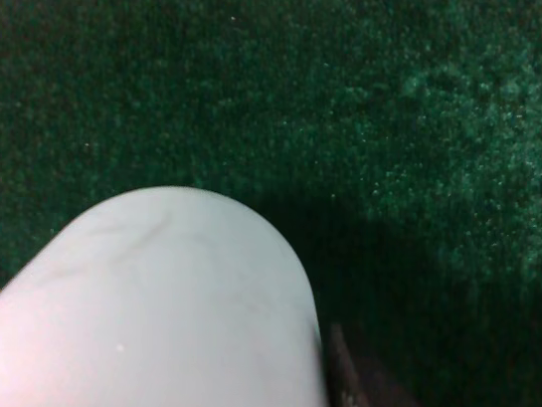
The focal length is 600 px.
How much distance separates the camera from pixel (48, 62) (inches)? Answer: Roughly 7.6 in.
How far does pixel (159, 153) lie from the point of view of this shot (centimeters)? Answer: It's roughly 19.8 cm from the lens.
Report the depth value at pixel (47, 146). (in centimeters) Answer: About 19.5 cm.
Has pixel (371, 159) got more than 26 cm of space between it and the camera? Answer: No
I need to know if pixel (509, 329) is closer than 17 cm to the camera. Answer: No
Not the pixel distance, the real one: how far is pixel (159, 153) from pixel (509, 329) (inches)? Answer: ~5.3 in
